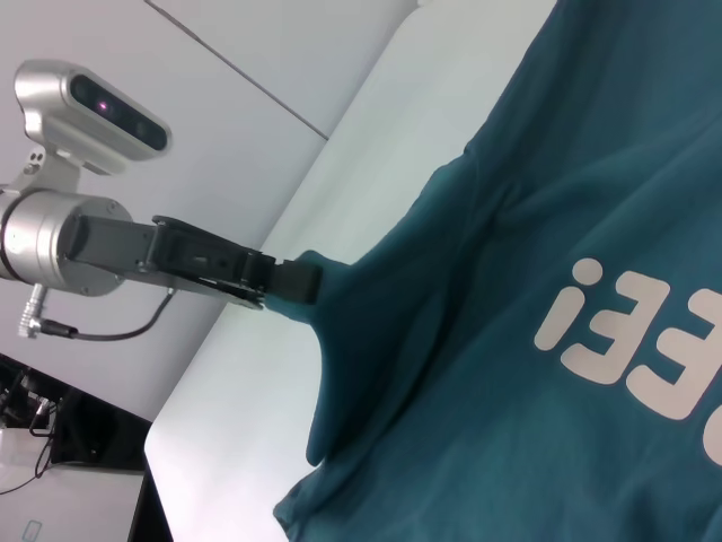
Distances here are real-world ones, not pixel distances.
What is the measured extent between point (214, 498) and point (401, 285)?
0.288m

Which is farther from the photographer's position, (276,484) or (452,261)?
(276,484)

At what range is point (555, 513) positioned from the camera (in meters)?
0.284

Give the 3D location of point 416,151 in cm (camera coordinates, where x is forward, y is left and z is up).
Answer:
(59.9, -4.3, 10.7)

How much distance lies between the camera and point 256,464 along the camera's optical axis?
1.750 feet

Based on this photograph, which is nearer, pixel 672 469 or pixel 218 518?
pixel 672 469

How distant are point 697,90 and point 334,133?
517mm

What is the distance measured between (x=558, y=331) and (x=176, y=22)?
1.911ft

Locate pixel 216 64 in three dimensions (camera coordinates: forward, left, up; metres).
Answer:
(0.761, 0.167, 0.231)

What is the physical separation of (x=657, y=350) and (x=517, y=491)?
0.282 feet

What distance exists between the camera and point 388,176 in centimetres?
62.1

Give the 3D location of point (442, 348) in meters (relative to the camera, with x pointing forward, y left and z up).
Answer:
(0.394, -0.044, -0.043)

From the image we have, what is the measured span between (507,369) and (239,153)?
1.746 ft

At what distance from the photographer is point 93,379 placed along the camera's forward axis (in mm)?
775

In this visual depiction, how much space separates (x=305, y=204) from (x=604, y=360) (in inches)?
19.93

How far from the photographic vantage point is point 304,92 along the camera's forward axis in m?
0.808

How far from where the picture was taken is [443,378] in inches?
14.89

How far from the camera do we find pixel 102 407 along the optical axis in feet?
5.579

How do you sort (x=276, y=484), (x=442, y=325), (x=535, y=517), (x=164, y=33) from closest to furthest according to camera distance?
(x=535, y=517), (x=442, y=325), (x=276, y=484), (x=164, y=33)

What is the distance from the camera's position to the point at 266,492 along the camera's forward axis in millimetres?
496

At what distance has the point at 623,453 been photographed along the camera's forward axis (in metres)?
0.273

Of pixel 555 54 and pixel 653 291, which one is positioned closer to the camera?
pixel 653 291

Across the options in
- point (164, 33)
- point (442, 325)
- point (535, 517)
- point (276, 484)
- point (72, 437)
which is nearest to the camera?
point (535, 517)
